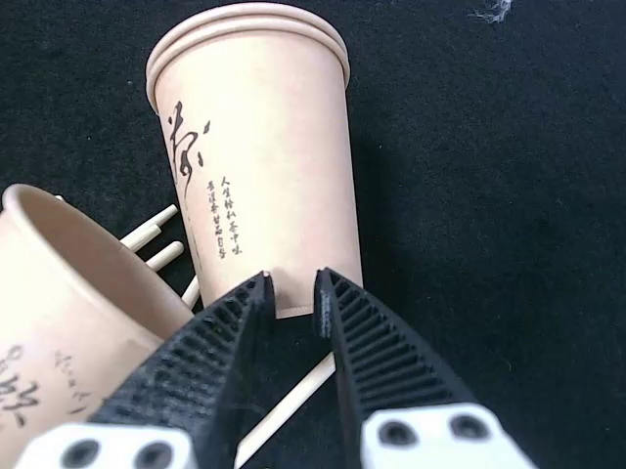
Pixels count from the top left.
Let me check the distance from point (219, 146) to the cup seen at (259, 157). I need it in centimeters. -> 1.2 centimeters
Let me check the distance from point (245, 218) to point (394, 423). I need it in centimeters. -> 6.8 centimeters
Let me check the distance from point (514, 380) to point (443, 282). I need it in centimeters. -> 4.3 centimeters
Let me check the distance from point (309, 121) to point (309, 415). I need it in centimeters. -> 10.4 centimeters
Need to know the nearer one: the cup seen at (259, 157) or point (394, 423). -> point (394, 423)
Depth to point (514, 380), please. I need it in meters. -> 0.166 meters
